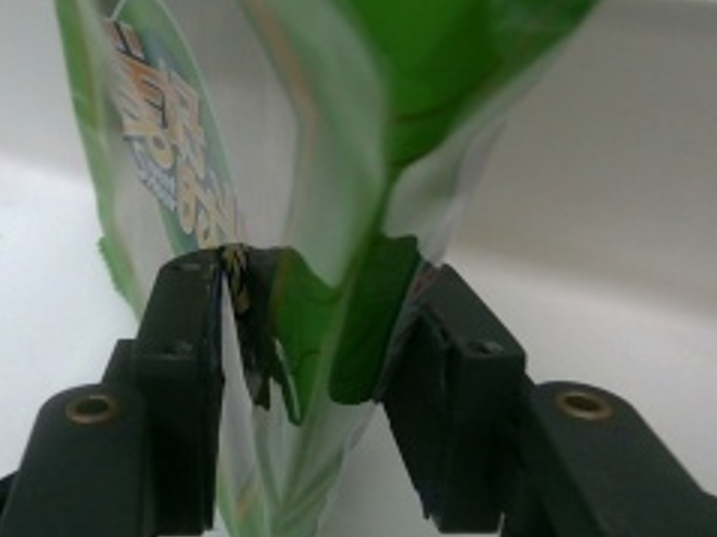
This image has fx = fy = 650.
The surface at x=694, y=472 lies at a distance from the surface at x=349, y=502 of about seven centimetres.
The picture puts the surface at x=616, y=22 at a depth of eleven centimetres.
The picture puts the surface at x=349, y=502 at a depth of fifteen centimetres.
The difference in camera distance, the surface at x=1, y=292 minus the surface at x=694, y=472, is three centimetres.
